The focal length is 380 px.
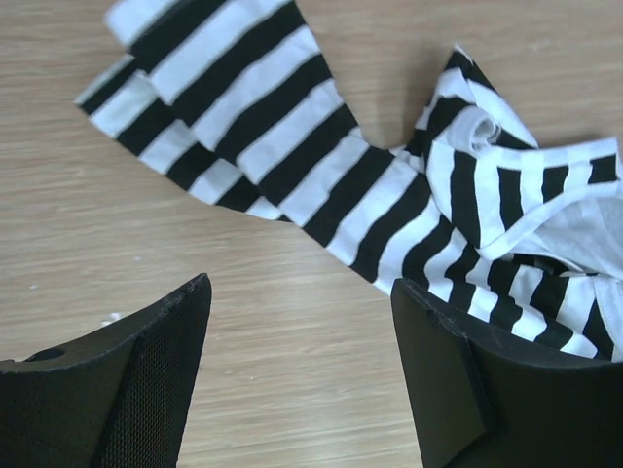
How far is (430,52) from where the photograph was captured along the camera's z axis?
0.266 metres

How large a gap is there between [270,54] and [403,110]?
0.333 ft

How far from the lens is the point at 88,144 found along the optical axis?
26.2 cm

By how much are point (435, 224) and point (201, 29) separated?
19.6 centimetres

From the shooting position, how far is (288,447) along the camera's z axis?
344 mm

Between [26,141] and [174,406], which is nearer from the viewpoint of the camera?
[174,406]

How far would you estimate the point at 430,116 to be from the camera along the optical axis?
9.42 inches

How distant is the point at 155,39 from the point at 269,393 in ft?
0.910

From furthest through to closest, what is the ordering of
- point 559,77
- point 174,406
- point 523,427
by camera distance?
point 559,77 → point 174,406 → point 523,427

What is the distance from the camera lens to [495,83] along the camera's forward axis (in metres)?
0.276

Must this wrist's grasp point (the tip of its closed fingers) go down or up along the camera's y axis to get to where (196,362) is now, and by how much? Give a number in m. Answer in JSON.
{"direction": "down", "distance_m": 0.023}

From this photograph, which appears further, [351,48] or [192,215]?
[192,215]

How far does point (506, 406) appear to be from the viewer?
6.5 cm

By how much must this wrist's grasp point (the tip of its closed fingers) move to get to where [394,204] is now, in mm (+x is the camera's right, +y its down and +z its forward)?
(58, -39, 105)

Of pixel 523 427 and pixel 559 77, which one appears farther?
pixel 559 77

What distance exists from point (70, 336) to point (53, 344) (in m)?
0.016

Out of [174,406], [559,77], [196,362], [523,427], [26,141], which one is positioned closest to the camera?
[523,427]

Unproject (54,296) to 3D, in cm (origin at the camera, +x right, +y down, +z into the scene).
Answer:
(-19.7, 4.6, 28.8)

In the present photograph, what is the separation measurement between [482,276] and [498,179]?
0.071 metres

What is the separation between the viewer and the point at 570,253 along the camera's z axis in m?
0.273

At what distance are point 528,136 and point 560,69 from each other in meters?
0.060

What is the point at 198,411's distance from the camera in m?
0.325

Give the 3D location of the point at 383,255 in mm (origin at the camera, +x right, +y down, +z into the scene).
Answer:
(47, 13, 256)

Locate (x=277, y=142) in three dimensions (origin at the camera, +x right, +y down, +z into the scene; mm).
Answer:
(-22, -60, 246)

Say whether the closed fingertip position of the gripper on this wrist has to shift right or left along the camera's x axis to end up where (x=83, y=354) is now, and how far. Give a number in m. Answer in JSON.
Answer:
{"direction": "left", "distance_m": 0.041}

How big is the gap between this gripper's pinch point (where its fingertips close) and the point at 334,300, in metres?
0.165

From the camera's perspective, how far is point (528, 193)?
0.900 ft
